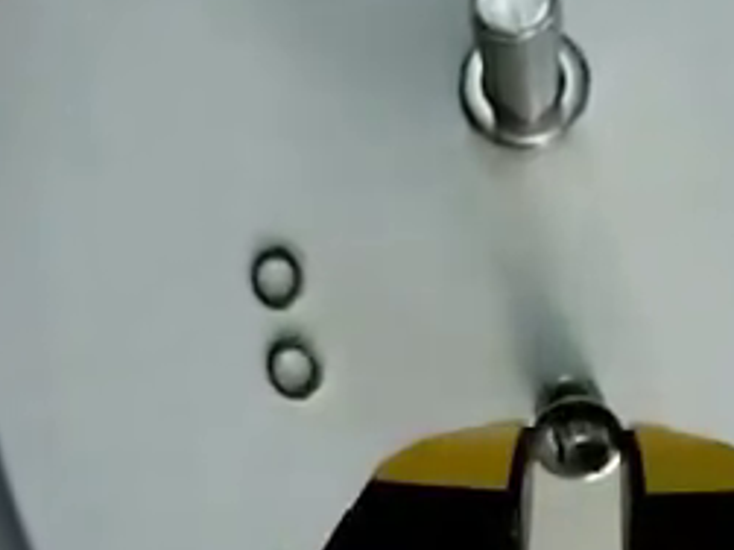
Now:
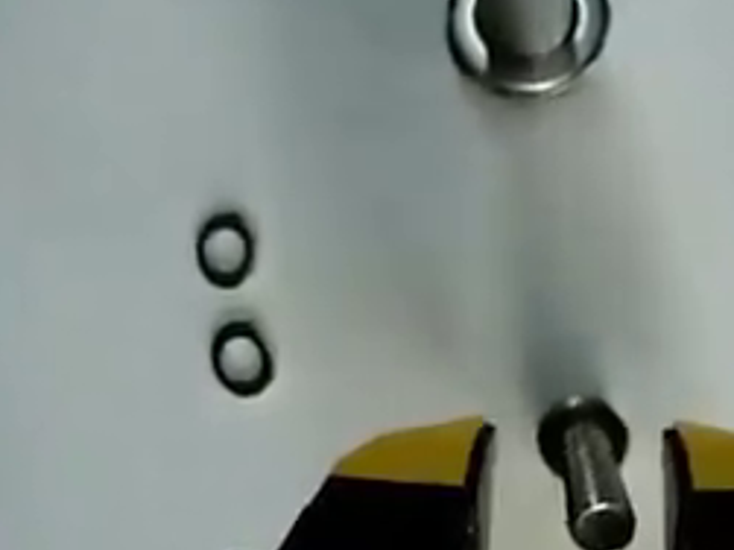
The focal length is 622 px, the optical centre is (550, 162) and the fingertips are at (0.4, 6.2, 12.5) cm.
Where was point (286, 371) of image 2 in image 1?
[332, 377]
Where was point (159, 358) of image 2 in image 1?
[216, 372]
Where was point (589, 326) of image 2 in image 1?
[588, 340]
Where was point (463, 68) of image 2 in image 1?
[472, 122]
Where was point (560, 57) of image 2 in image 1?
[551, 115]
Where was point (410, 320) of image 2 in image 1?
[441, 335]
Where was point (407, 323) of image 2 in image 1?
[439, 338]
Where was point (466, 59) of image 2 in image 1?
[474, 115]
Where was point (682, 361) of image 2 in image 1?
[663, 370]
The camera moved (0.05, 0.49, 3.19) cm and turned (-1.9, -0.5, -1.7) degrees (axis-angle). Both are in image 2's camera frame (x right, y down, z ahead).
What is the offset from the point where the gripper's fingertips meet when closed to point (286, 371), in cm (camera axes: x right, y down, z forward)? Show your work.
In image 1: (332, 377)
Lens distortion: too large to triangulate
Depth ≈ 13.6 cm
Right of the camera ≈ -6.4 cm
Down from the camera ≈ 5.1 cm
From the fingertips = (right, down, depth) - fingertips = (-6.4, 5.1, 13.6) - (0.4, 6.2, 12.5) = (-6.8, -1.1, 1.1) cm
Would the fingertips close on that exact spot? no
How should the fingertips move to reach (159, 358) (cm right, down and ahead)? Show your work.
In image 1: (216, 372)
Lens distortion: too large to triangulate
Depth ≈ 13.6 cm
Right of the camera ≈ -10.4 cm
Down from the camera ≈ 5.2 cm
From the fingertips = (right, down, depth) - fingertips = (-10.4, 5.2, 13.6) - (0.4, 6.2, 12.5) = (-10.8, -1.0, 1.1) cm
Would the fingertips close on that exact spot? no
